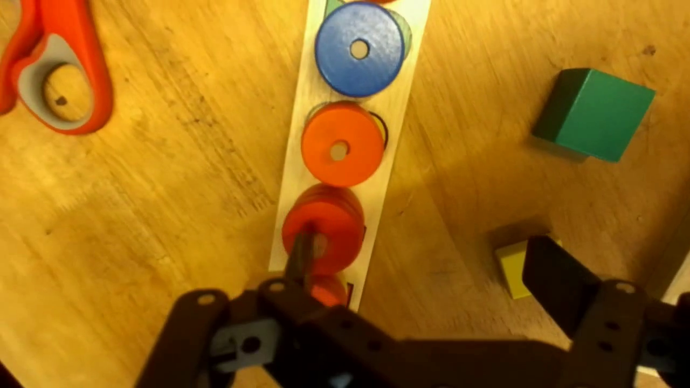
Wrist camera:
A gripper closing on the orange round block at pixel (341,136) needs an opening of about 1.4 inches.
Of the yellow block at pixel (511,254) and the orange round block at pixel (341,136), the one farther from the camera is the yellow block.
